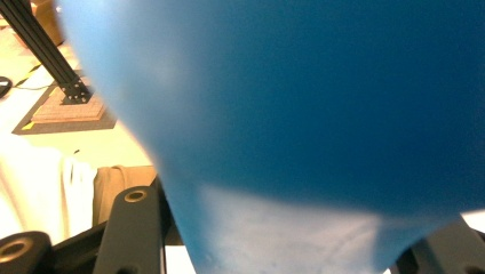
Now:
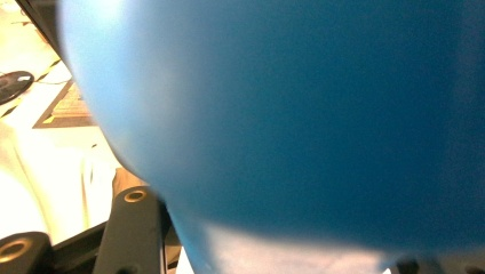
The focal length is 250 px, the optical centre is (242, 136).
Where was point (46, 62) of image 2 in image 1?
[25, 67]
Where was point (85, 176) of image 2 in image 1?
[64, 175]
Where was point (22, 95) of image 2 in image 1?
[0, 101]
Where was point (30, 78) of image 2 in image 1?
[8, 83]
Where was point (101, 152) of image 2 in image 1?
[83, 157]
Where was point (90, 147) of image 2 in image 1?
[73, 153]
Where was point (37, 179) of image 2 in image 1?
[11, 179]
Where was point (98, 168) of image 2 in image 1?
[79, 167]
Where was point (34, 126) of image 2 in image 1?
[13, 131]
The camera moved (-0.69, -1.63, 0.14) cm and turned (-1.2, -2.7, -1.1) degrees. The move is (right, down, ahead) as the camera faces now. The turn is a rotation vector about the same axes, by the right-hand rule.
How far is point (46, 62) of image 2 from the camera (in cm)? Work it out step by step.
Match in image 1: (25, 67)
Lens distortion: small
Without the rotation = (25, 67) rotated by (1.2, 2.7, 1.1) degrees = (45, 60)
Parallax in y = 60 − 62 = -2 px, too small to triangulate
Depth ≈ 197.1 cm
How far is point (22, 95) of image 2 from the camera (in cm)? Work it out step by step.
Match in image 1: (0, 101)
Lens distortion: small
Without the rotation = (0, 101) rotated by (1.2, 2.7, 1.1) degrees = (22, 93)
Parallax in y = 93 − 95 = -2 px, too small to triangulate
Depth ≈ 168.3 cm
